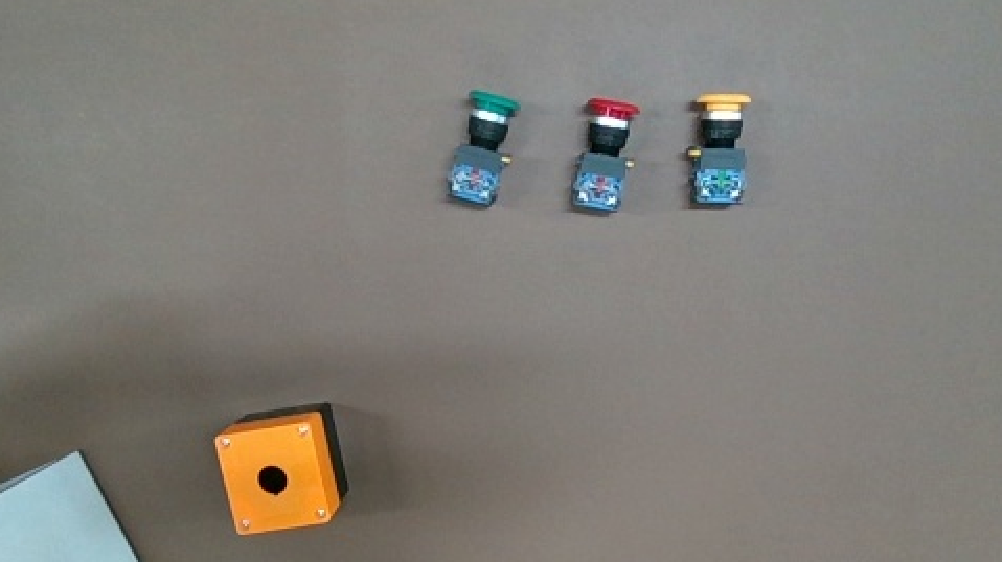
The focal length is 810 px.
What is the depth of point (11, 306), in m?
0.64
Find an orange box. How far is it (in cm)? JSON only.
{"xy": [281, 460], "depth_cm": 59.3}
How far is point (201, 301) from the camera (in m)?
0.64
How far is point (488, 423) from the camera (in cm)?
65.1
